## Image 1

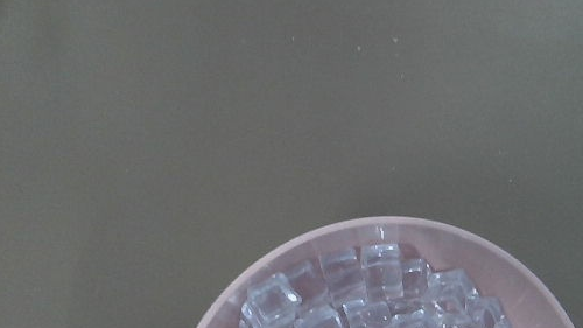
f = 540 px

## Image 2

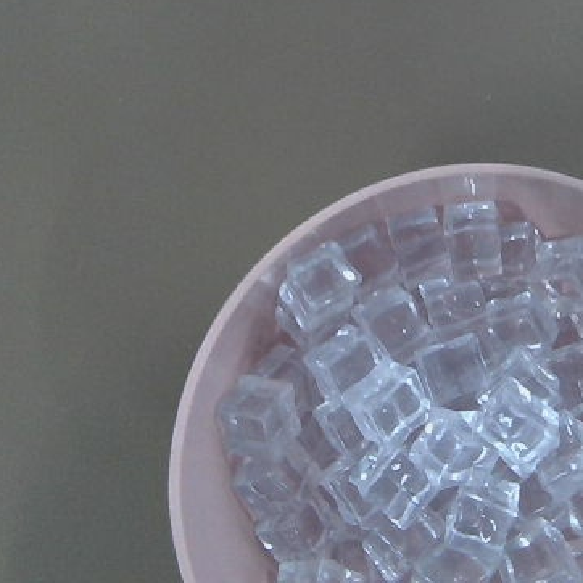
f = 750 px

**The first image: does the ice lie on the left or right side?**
right

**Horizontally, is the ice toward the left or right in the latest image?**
right

